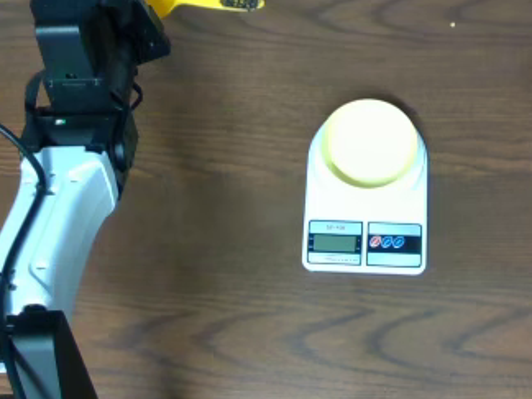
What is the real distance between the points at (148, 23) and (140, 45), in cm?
2.7
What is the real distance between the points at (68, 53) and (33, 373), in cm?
27.5
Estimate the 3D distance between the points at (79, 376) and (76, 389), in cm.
1.0
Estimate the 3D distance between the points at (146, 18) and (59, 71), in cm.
13.8
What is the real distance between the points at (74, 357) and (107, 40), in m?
0.288
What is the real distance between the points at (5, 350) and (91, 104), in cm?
24.2
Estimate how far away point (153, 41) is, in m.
0.737
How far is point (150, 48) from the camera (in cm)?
74.3
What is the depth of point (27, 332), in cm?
43.8
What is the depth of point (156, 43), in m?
0.739
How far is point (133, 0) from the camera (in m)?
0.715
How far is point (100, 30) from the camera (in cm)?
61.8
